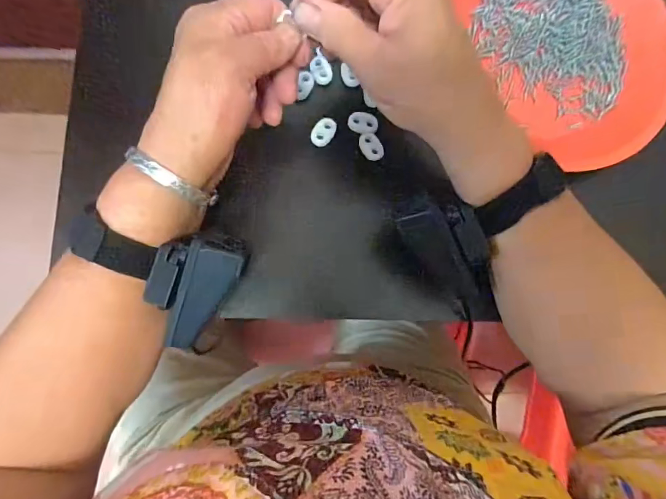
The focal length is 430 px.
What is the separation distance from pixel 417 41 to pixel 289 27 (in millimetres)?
73

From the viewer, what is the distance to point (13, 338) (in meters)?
0.243

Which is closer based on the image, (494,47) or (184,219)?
(184,219)

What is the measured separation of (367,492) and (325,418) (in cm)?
6.9

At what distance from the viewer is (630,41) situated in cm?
34.2

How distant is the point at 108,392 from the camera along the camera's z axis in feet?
0.841

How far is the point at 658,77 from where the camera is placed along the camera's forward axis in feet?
1.082

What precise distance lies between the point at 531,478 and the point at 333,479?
97 mm

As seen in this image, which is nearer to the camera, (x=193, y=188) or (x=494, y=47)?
(x=193, y=188)

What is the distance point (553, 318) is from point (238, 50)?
0.824 ft

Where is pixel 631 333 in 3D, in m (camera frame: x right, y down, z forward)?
(0.181, 0.051, 0.261)

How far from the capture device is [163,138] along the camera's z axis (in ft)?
0.741

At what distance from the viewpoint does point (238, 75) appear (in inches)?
8.49

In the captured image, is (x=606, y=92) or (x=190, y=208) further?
(x=606, y=92)

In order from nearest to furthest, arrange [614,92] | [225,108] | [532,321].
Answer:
[225,108]
[532,321]
[614,92]

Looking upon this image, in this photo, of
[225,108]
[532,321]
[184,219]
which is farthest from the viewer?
[532,321]

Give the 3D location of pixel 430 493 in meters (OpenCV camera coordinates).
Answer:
(0.044, 0.109, 0.193)

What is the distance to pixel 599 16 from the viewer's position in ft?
1.135

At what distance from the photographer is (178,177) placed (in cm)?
22.9

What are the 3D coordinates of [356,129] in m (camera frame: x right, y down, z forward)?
(0.018, -0.091, 0.325)

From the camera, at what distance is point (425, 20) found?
0.218m

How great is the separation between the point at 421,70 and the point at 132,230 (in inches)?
7.00

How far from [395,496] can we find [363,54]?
22.5cm
